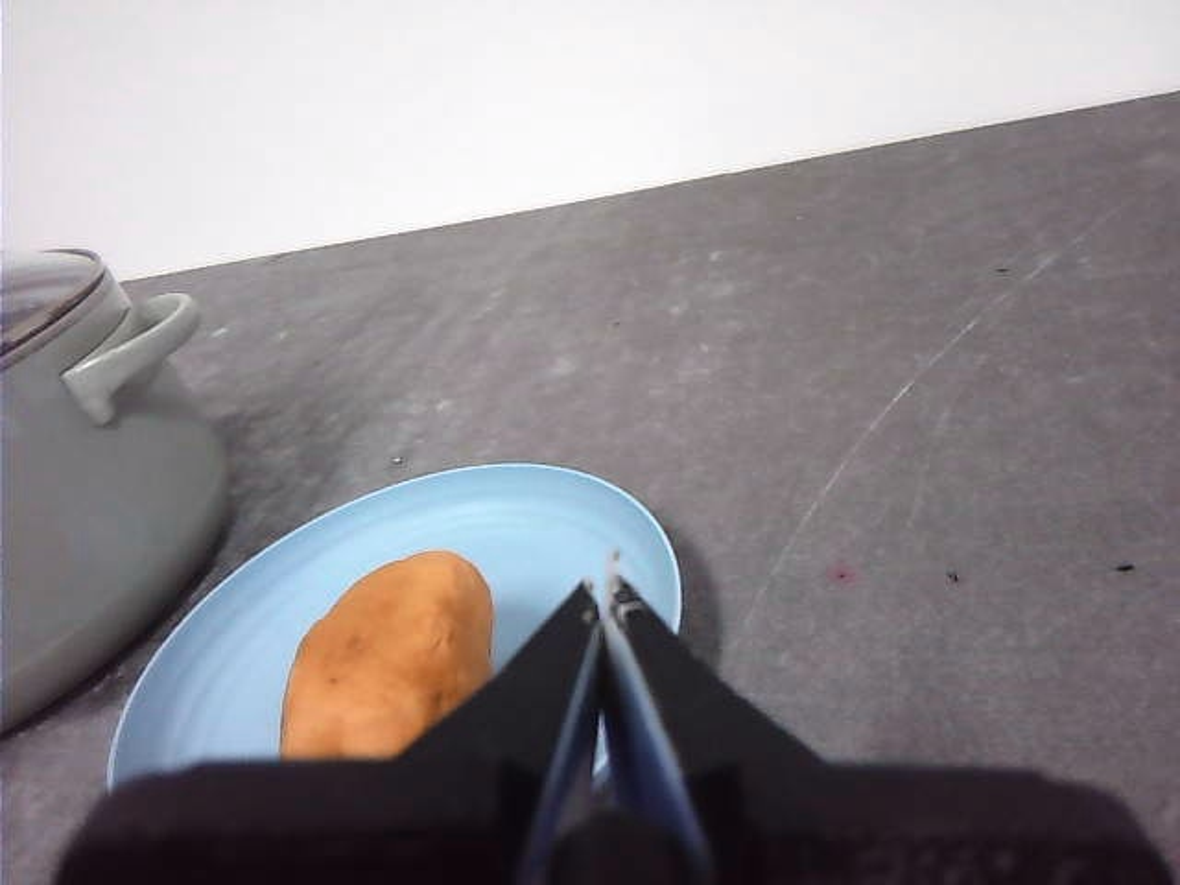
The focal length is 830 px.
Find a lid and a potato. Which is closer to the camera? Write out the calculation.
Lid: at (70, 275), depth ≈ 38.1 cm
Potato: at (399, 653), depth ≈ 23.9 cm
Compare the depths: 23.9 < 38.1
Answer: potato
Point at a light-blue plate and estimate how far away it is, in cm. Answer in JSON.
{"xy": [539, 526], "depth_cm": 35.3}
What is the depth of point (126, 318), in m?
0.357
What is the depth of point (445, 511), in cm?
37.1
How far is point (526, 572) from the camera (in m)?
0.336
